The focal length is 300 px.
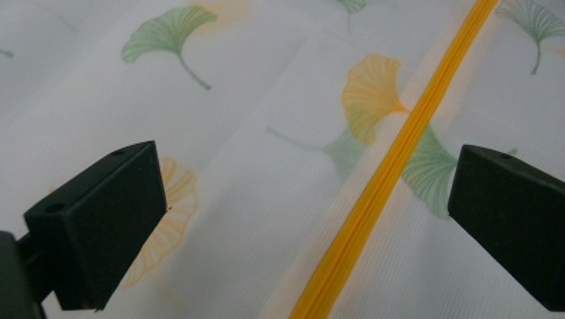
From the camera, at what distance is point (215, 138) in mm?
150

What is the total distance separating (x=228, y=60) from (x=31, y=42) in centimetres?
11.1

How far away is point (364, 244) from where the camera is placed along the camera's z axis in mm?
131

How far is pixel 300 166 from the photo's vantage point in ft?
0.48

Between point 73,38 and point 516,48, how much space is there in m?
0.27

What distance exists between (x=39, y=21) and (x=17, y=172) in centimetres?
9.8

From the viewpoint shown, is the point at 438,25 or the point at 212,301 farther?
the point at 438,25

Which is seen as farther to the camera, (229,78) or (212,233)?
(229,78)

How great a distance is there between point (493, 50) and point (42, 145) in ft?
0.84

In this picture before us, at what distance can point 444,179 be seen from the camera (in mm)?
147

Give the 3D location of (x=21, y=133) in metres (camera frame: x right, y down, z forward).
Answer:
(-0.126, -0.013, 0.146)

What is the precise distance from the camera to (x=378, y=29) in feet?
0.62

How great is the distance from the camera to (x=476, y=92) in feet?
0.56

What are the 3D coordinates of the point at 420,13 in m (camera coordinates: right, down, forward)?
(0.091, -0.097, 0.198)

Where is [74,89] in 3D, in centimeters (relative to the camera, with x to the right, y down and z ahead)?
(-10.8, -3.6, 15.8)

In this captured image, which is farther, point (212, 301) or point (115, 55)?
point (115, 55)

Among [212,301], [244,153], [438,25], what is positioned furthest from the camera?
[438,25]

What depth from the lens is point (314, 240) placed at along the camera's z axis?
5.17 inches

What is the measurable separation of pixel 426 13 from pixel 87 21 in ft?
0.69

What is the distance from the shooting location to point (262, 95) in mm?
163

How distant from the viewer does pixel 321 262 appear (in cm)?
12.6

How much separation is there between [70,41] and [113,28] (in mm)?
24

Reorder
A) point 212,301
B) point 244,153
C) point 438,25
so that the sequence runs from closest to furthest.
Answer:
point 212,301
point 244,153
point 438,25
